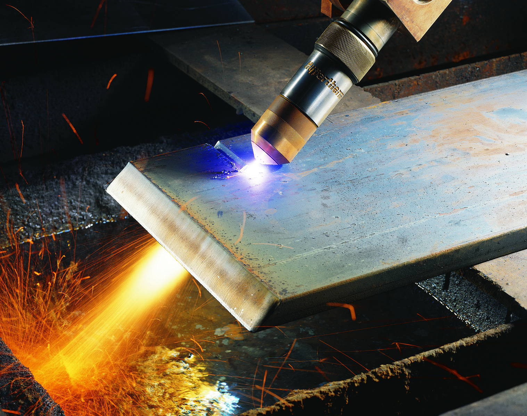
**How wide do my fingers need to spread to hold the brass nozzle tip at pixel (280, 132)? Report lengths in centimetres.**
4.8

**Please tell me how long the knurled metal ring at pixel (347, 49) is. Report lengths in centimetres.**
5.3

**The knurled metal ring at pixel (347, 49) from the brass nozzle tip at pixel (280, 132), distance? Report lengths in centimetres.**
9.8

**Please report the distance between the lens and the brass nozzle tip at pixel (280, 132). Report lengths in centimetres.**
69.9

